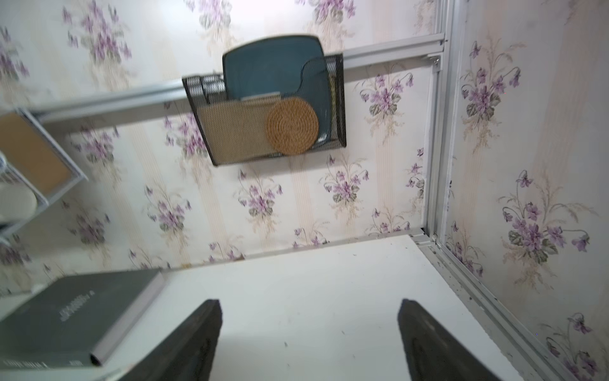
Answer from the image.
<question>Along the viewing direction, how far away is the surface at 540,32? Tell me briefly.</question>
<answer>In camera coordinates, the surface at 540,32 has a depth of 28.9 cm.</answer>
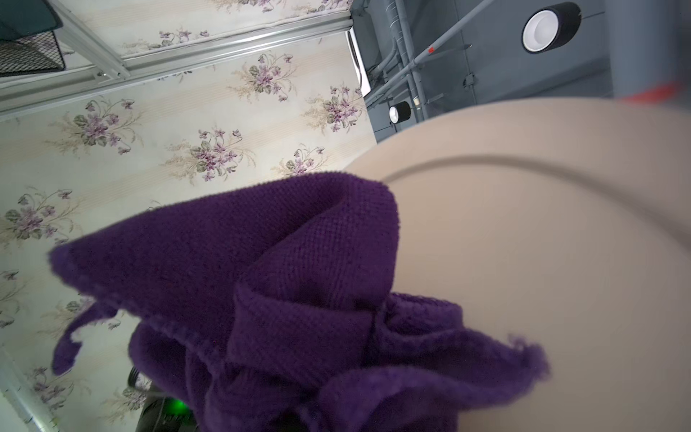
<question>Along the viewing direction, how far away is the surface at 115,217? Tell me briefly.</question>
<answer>In camera coordinates, the surface at 115,217 has a depth of 56.4 cm.</answer>
